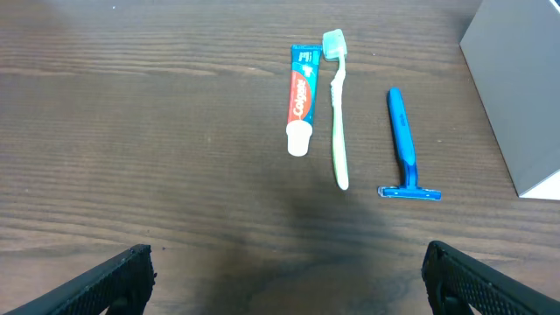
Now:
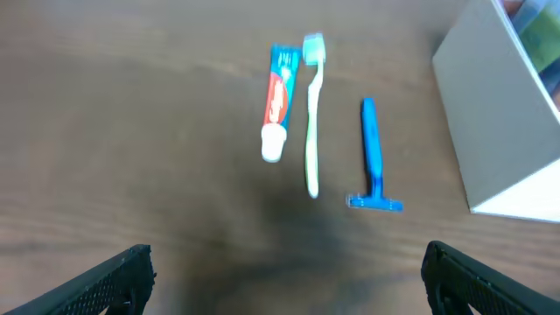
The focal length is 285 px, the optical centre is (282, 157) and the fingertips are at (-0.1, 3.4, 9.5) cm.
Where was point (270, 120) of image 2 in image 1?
[295, 117]
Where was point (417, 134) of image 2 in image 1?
[451, 120]
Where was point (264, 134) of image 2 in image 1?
[289, 131]
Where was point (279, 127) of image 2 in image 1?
[304, 123]
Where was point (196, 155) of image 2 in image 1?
[222, 155]
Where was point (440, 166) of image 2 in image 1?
[479, 152]
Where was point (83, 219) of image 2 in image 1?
[116, 220]
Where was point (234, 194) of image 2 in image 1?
[262, 191]
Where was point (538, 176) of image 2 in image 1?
out of view
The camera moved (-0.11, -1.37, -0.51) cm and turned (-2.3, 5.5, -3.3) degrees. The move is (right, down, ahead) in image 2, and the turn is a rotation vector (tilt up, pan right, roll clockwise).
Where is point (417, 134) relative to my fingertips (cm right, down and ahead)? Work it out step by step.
Same point in image 1: (451, 120)
Lens distortion: small
Corrected for the turn = (451, 120) rotated by (2.3, -5.5, 3.3) degrees = (419, 119)
Shift in y = 119 - 134 = -15 px
Pixels from centre = 119 - 157 = -38 px
Depth = (focal length · move down - pixels from centre · move ahead) / shift = (285 · (-1.37) - (-38) · (-0.51)) / (-15) = (-390.45 - 19.38) / (-15) = -409.83 / (-15) = 27.3 cm
Right of the camera ≈ 13.1 cm
Down from the camera ≈ -2.3 cm
From the fingertips = (right, down, depth) - fingertips = (13.1, -2.3, 27.3) - (-0.1, 3.4, 9.5) = (13.2, -5.7, 17.8) cm
Between the fingers? no
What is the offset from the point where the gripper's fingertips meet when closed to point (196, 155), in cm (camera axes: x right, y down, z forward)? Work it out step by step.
Same point in image 1: (222, 155)
Lens distortion: small
Corrected for the turn = (222, 155) rotated by (2.3, -5.5, 3.3) degrees = (193, 139)
Shift in y = 139 - 155 = -16 px
Pixels from centre = 139 - 157 = -18 px
Depth = (focal length · move down - pixels from centre · move ahead) / shift = (285 · (-1.37) - (-18) · (-0.51)) / (-16) = (-390.45 - 9.18) / (-16) = -399.63 / (-16) = 25.0 cm
Right of the camera = (x - centre x) · depth / focal length = (196 - 282) · 25.0 / 285 = -7.5 cm
Down from the camera = (y - centre y) · depth / focal length = (155 - 157) · 25.0 / 285 = -0.2 cm
From the fingertips = (right, down, depth) - fingertips = (-7.5, -0.2, 25.0) - (-0.1, 3.4, 9.5) = (-7.4, -3.6, 15.5) cm
Between the fingers? no
